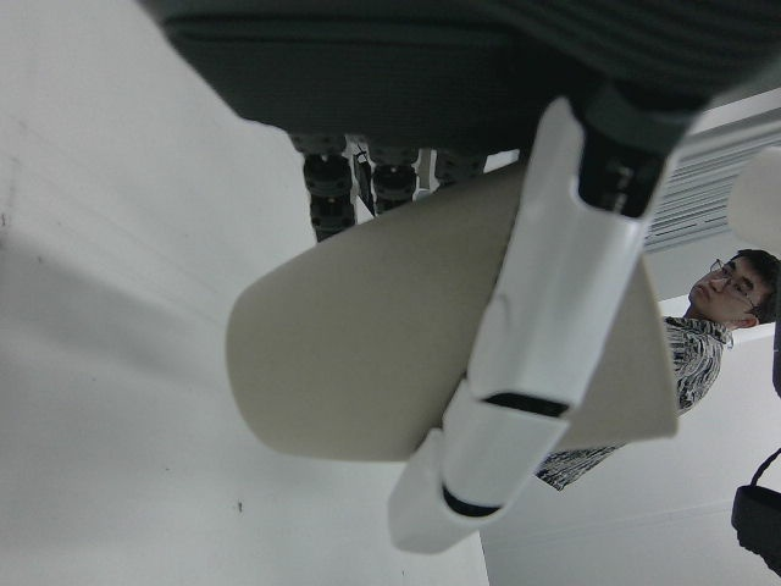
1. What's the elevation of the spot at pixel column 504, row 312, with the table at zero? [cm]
22.8 cm
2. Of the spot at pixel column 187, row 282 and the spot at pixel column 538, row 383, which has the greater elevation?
the spot at pixel column 538, row 383
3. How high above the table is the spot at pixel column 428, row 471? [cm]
20.6 cm
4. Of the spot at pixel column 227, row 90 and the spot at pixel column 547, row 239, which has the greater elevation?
the spot at pixel column 547, row 239
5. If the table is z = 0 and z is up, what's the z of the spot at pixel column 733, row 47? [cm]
25.9 cm
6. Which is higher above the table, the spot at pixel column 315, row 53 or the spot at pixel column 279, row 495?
the spot at pixel column 315, row 53
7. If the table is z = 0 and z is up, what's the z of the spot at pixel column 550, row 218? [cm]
23.8 cm
